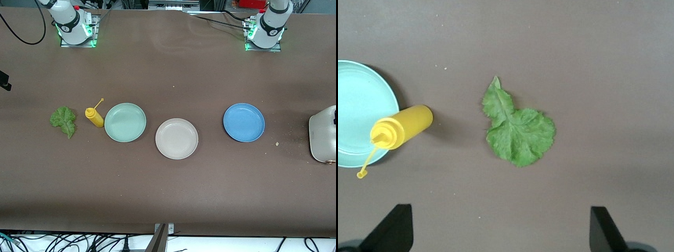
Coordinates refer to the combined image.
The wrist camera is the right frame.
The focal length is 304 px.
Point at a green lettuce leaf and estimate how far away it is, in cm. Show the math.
Location: (519, 129)
Edge pixels: (482, 104), (544, 153)
Size in the image = √((544 - 482)² + (153 - 104)²) = 79 px
True size ≈ 14.6 cm
Distance = focal length × true size / size in the image = 304 × 14.6 / 79 = 56.2 cm
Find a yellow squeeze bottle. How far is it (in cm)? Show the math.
Location: (404, 126)
Edge pixels: (377, 120), (398, 147)
Size in the image = √((398 - 377)² + (147 - 120)²) = 34 px
True size ≈ 4.7 cm
Distance = focal length × true size / size in the image = 304 × 4.7 / 34 = 42.0 cm
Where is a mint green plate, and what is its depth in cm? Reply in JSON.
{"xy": [342, 110], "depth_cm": 56.7}
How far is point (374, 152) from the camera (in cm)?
54.3
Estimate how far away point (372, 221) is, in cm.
60.3
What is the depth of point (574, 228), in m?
0.59
